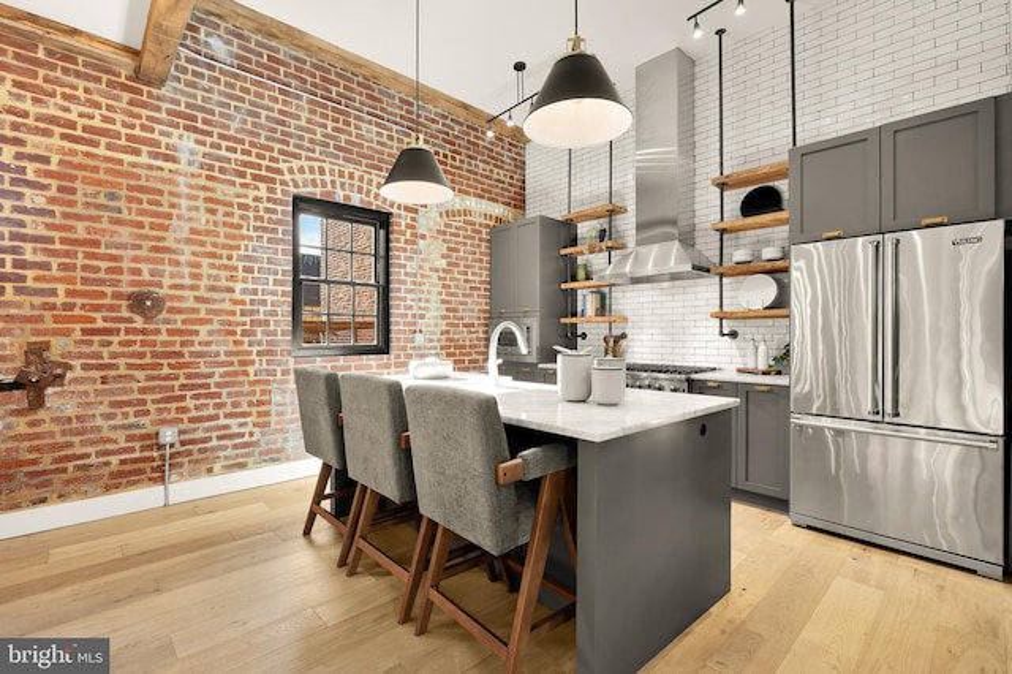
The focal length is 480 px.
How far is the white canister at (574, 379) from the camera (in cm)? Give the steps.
Endpoints: (574, 352), (574, 402)
Real size ≈ 22.6 cm
Size in the image = 402 − 352 = 50 px
Distance = focal length × real size / size in the image = 480 × 22.6 / 50 = 217.0 cm
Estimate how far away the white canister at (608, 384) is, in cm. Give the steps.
Endpoints: (608, 357), (608, 405)
Real size ≈ 20.9 cm
Size in the image = 405 − 357 = 48 px
Distance = focal length × real size / size in the image = 480 × 20.9 / 48 = 209.0 cm
